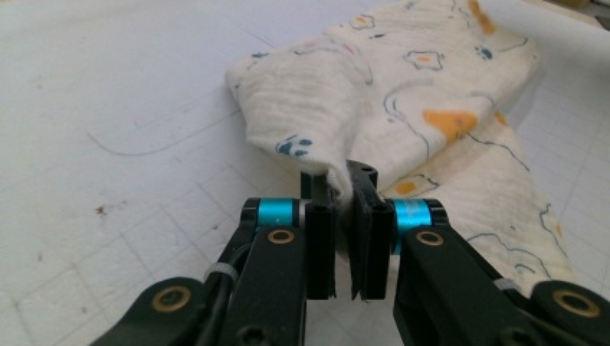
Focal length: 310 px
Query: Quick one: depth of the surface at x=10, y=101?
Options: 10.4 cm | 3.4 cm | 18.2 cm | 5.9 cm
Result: 18.2 cm
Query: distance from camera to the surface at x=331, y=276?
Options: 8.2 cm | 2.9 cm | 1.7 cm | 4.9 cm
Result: 8.2 cm
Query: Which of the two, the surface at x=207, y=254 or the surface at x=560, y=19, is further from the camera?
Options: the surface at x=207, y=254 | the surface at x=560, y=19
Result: the surface at x=560, y=19
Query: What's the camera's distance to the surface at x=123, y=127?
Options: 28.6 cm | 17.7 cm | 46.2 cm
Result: 17.7 cm
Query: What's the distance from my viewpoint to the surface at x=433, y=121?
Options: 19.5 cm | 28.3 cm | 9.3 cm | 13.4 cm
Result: 19.5 cm
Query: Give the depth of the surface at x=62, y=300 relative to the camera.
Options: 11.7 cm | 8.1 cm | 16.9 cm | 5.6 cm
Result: 11.7 cm
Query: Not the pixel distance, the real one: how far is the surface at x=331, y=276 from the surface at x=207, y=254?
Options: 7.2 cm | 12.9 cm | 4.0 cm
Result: 7.2 cm
